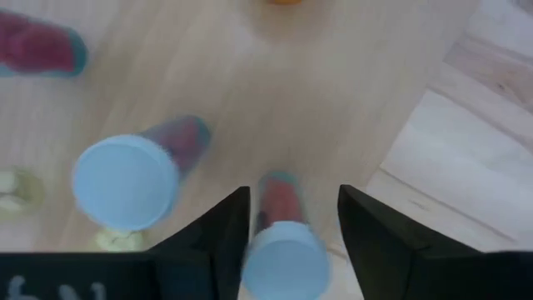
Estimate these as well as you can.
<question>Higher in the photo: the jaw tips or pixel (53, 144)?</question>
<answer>Pixel (53, 144) is higher in the photo.</answer>
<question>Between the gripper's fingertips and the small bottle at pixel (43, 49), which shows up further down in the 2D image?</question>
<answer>In the 2D image, the gripper's fingertips appear further down.</answer>
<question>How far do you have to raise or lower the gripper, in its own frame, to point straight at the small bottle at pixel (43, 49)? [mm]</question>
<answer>Move 56 mm up.</answer>
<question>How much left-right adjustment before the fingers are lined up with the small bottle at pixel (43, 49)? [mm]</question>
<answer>About 95 mm left, I think.</answer>
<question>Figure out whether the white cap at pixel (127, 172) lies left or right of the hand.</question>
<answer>Left!</answer>
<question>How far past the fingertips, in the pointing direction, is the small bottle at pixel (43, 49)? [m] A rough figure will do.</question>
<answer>Estimated 0.01 m.</answer>
